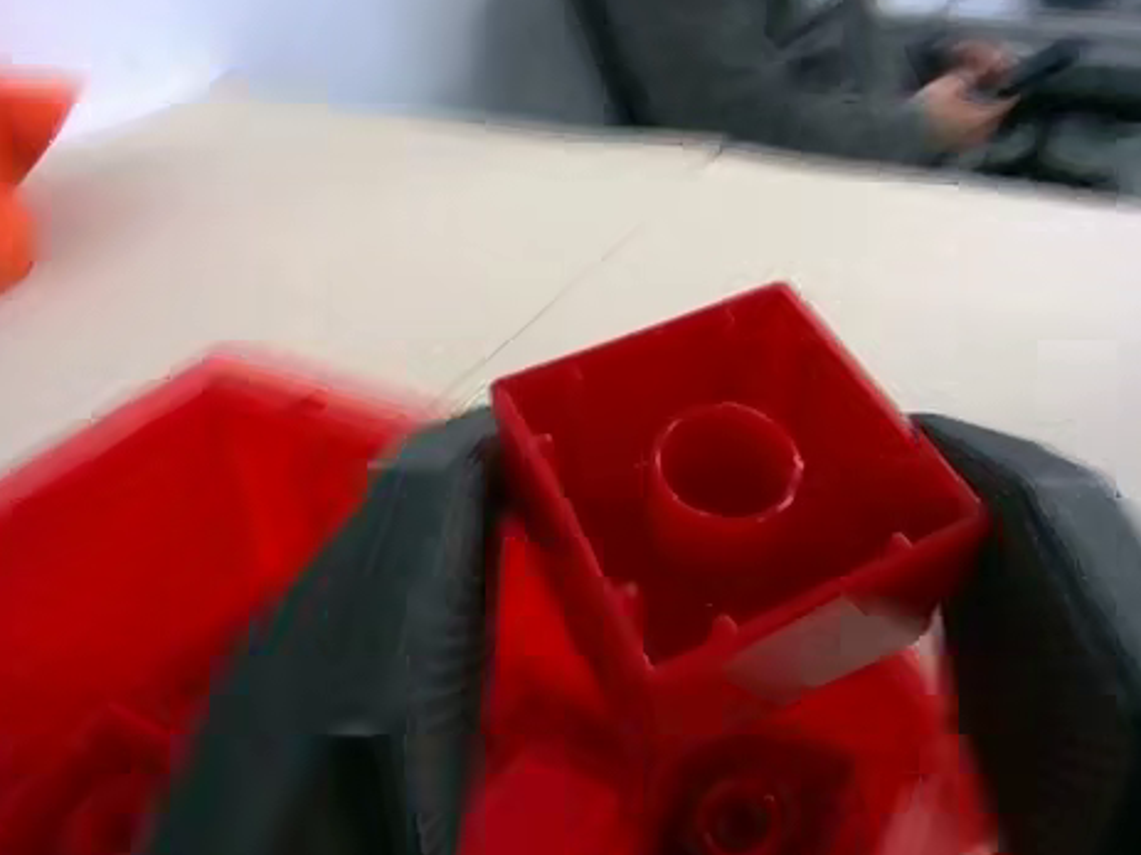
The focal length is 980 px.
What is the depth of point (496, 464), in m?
0.089
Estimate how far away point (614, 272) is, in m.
0.475
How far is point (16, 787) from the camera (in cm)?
17.6
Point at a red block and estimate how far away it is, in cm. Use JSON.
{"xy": [750, 528], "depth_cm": 8.8}
